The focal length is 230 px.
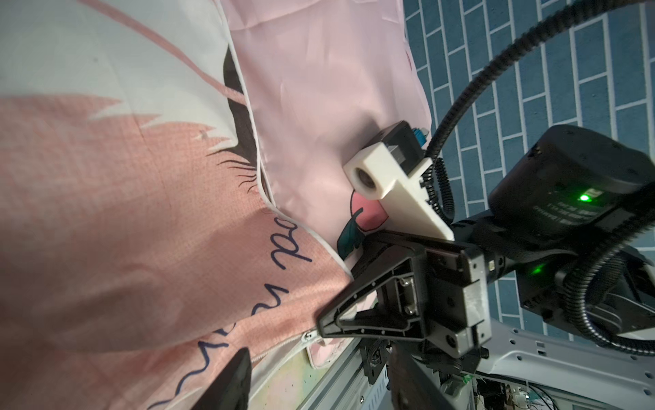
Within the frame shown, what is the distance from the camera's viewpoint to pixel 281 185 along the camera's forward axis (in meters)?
0.181

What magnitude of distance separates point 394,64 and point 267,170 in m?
0.153

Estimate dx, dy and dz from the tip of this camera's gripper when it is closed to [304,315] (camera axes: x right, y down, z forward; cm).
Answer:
(-1.3, 1.3, 5.3)

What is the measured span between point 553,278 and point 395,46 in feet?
0.752

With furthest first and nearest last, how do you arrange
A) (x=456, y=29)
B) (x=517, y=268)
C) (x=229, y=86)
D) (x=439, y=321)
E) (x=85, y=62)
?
1. (x=456, y=29)
2. (x=517, y=268)
3. (x=439, y=321)
4. (x=229, y=86)
5. (x=85, y=62)

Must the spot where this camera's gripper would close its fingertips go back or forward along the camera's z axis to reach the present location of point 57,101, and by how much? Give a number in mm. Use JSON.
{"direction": "back", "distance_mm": 19}

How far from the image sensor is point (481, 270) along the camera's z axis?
0.471 feet

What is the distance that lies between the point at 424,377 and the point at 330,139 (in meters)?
0.150

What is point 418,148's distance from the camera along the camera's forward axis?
0.161 m

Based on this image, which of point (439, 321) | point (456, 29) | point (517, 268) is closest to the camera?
point (439, 321)

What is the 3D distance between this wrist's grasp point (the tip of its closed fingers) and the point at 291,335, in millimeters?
55

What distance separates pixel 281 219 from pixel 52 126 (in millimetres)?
111

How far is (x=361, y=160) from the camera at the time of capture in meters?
0.151

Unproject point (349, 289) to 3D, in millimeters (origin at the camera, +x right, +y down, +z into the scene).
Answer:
(18, 53, 162)

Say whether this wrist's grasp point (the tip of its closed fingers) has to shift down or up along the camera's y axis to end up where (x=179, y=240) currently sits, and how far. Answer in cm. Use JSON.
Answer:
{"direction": "up", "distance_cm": 3.6}

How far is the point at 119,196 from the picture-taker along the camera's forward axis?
9.5 cm

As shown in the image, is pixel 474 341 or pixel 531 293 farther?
pixel 531 293

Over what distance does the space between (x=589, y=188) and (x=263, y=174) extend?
20.3cm

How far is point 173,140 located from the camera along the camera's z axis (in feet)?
0.358

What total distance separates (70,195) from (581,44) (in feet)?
2.401

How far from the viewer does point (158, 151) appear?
0.344 ft

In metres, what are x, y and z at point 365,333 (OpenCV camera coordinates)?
(0.030, 0.083, 0.165)

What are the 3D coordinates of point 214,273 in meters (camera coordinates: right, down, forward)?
(-0.060, 0.033, 0.126)

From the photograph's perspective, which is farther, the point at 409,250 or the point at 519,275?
the point at 519,275

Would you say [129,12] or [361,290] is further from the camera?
[361,290]

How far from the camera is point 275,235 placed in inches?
6.05

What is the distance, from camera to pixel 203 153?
12.4 cm
